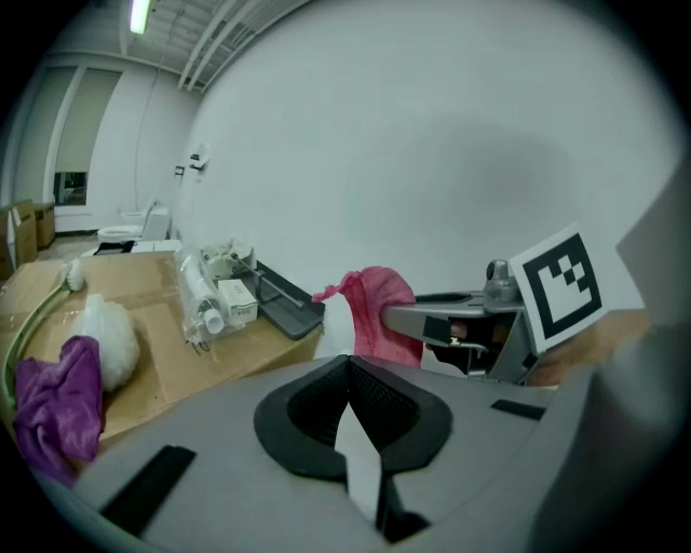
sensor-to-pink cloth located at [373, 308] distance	0.170 m
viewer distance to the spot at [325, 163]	0.339 m
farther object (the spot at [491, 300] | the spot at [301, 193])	the spot at [301, 193]
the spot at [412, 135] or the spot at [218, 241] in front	the spot at [412, 135]
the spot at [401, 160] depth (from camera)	0.260 m
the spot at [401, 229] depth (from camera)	0.278 m
